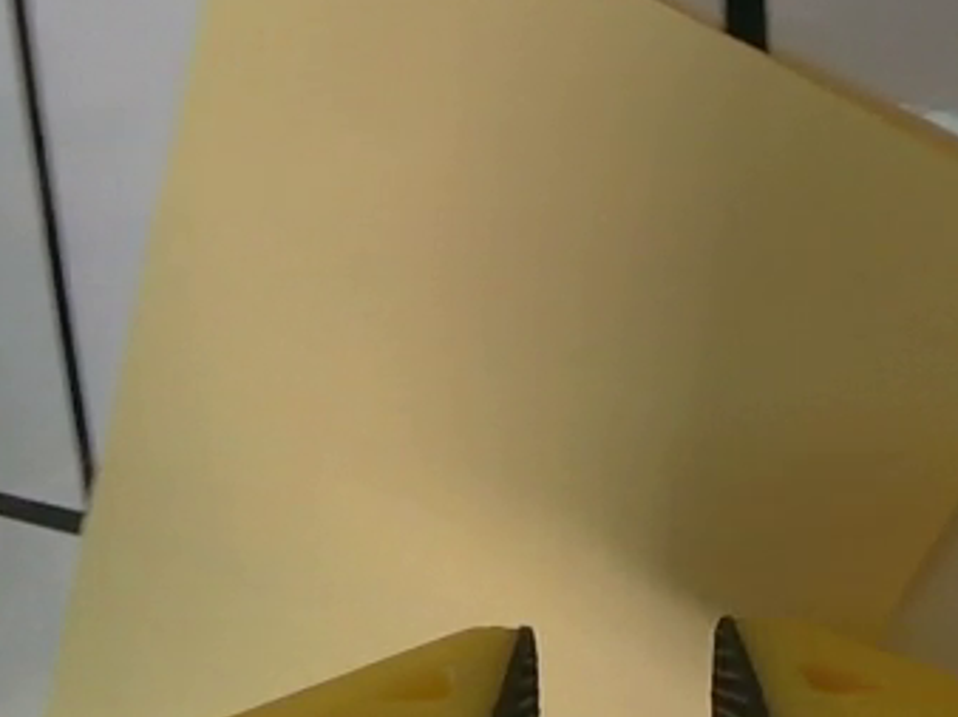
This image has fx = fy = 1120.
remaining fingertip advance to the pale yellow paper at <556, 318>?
roughly 2.6 centimeters
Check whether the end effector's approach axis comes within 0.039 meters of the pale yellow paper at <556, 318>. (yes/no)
yes
